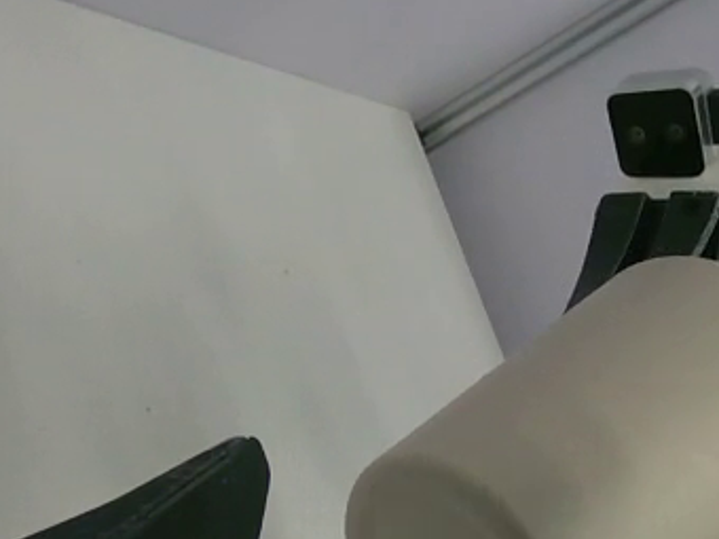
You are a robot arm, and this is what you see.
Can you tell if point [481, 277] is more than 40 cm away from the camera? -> Yes
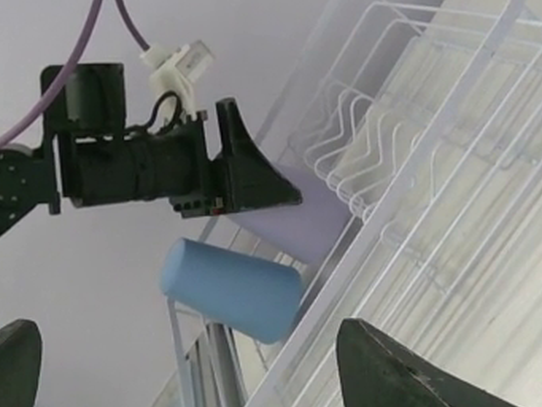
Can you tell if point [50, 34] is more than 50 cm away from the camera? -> Yes
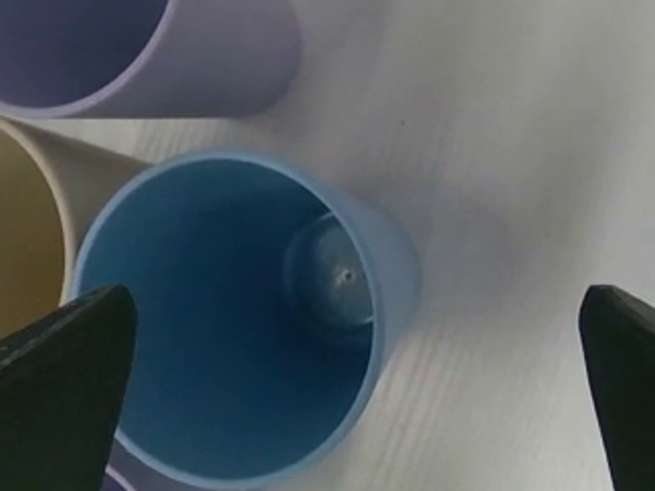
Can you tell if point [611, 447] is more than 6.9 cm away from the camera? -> Yes
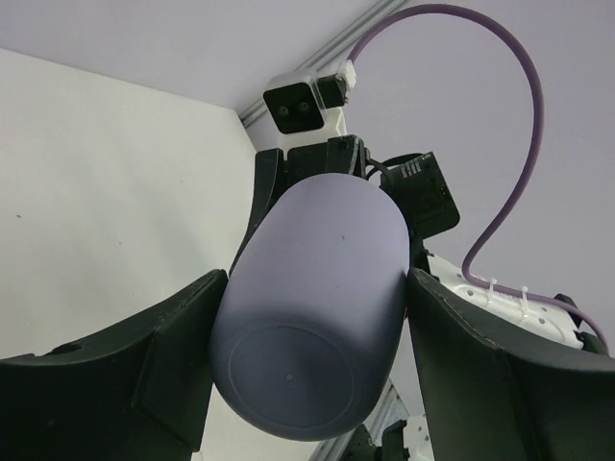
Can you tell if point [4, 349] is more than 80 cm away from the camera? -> No
